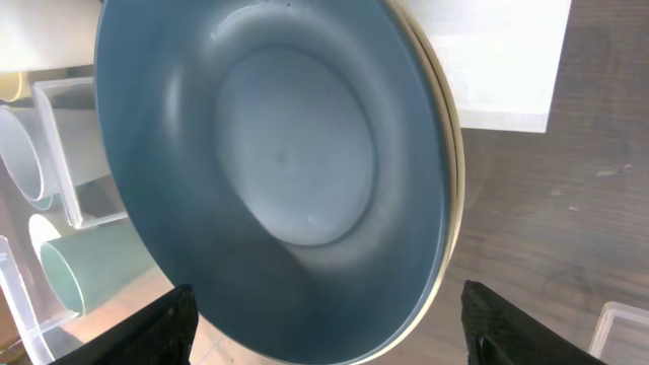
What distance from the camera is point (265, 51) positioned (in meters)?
0.182

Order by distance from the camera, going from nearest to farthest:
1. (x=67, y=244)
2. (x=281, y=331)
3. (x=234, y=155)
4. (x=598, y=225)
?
(x=598, y=225) < (x=281, y=331) < (x=234, y=155) < (x=67, y=244)

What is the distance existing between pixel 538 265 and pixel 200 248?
19.8cm

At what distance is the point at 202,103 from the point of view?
0.697 feet

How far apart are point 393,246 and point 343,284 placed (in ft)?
0.133

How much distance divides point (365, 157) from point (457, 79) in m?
0.058

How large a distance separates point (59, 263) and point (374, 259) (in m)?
0.325

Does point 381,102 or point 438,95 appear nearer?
point 438,95

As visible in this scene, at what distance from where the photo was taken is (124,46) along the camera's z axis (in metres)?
0.181

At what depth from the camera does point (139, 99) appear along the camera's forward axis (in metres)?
0.202

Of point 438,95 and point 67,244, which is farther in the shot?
point 67,244

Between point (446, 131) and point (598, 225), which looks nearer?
point (446, 131)

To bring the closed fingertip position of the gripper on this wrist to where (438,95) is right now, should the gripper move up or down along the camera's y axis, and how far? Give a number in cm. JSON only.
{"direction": "up", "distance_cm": 6.3}

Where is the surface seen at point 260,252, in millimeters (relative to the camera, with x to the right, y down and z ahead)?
(-41, 47, 217)

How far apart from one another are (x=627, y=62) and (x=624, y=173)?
1.76 inches

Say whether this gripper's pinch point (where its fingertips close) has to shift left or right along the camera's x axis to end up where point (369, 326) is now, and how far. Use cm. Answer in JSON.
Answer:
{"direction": "right", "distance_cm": 2.3}

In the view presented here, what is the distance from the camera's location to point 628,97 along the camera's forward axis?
0.129 m

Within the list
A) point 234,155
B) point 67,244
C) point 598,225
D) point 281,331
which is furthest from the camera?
point 67,244

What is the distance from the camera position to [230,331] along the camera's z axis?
18.8 cm

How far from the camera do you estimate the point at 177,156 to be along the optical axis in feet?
0.728

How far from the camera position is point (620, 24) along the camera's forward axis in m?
0.124

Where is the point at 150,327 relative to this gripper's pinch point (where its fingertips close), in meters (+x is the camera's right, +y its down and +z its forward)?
(-0.038, -0.002, -0.021)

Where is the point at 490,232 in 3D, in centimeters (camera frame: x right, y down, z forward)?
(8.8, 2.7, 17.1)

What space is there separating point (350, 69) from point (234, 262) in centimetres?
14.2

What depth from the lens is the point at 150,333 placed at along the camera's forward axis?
0.242 feet

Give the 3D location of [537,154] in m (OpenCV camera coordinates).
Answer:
(0.099, -0.012, 0.150)

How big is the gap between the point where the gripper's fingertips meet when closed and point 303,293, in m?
0.105
